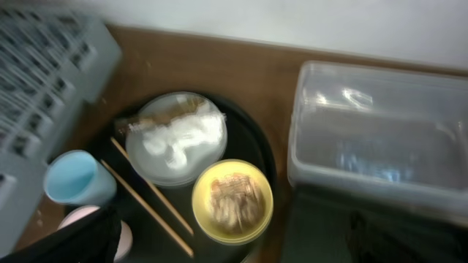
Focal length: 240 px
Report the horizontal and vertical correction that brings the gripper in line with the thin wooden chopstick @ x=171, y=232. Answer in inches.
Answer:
3.9 to the left; 9.2 down
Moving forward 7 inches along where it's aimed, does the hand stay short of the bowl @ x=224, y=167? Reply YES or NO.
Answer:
YES.
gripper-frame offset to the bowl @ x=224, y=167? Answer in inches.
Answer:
0.5 to the left; 5.7 down; 10.1 forward
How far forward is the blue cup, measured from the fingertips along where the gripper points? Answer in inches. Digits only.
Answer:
9.3
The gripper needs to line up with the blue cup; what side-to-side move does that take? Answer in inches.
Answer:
9.7 to the left
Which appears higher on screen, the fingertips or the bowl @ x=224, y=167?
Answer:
The bowl @ x=224, y=167.
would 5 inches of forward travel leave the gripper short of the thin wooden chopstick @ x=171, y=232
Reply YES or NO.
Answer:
YES.
